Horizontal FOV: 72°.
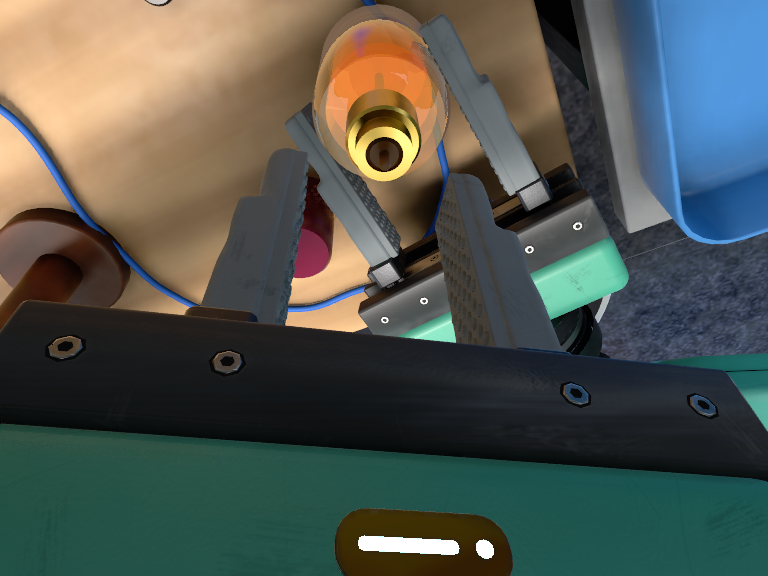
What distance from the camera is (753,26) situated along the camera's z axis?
243 mm

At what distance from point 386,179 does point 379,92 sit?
31 millimetres

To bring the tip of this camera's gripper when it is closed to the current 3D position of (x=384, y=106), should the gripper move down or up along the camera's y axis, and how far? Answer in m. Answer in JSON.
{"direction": "up", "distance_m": 0.031}

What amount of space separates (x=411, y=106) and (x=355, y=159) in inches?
1.21

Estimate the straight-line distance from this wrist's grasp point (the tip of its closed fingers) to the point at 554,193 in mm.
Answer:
101

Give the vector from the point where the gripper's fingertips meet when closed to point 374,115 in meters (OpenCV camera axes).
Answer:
(0.000, -0.029, 0.017)

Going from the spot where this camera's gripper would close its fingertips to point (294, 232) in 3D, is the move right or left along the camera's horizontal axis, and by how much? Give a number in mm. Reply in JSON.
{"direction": "left", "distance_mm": 18}

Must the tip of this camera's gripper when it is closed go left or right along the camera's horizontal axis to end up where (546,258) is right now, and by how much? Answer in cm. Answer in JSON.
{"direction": "right", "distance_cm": 7.0}

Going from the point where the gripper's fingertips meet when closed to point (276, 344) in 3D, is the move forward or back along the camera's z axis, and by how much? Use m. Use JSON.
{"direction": "back", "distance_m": 0.086}

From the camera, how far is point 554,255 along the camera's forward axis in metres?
0.218

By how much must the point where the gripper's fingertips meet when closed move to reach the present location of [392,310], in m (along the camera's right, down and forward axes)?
(0.007, 0.040, 0.077)

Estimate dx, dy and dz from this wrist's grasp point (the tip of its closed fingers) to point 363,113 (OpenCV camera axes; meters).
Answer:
(-0.004, -0.029, 0.017)

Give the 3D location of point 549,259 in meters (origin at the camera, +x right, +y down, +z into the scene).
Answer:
(0.069, -0.012, 0.219)

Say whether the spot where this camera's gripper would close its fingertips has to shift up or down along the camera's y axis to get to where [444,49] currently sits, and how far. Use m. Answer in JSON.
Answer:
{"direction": "up", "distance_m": 0.058}

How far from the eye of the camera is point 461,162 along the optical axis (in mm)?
286

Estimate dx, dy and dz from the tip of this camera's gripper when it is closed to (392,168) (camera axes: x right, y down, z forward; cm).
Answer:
(0.6, -1.2, 2.2)

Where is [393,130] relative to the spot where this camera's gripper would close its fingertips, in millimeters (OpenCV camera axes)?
(6, -22, 12)

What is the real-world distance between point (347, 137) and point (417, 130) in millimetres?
25

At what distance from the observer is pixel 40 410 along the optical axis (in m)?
0.062

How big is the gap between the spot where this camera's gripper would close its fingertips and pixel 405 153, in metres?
0.026
